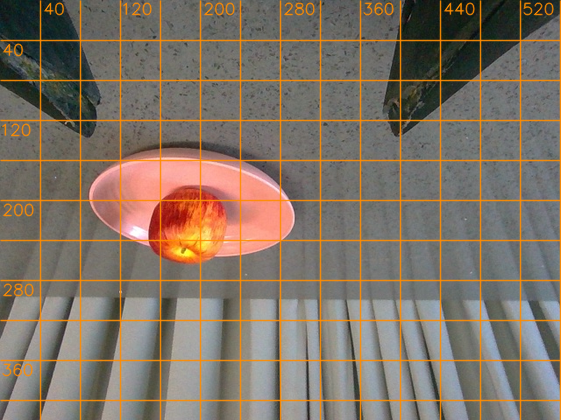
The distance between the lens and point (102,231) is 44.1 centimetres.
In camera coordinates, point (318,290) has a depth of 66.1 centimetres.
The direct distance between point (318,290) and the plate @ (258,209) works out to 34.6 centimetres.
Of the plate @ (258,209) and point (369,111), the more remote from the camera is the plate @ (258,209).
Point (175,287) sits 65.1 centimetres from the camera.
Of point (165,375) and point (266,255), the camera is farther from point (165,375).
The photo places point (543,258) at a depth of 51.2 centimetres.
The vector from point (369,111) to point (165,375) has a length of 62.3 centimetres.
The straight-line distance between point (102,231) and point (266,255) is 22.0 centimetres.
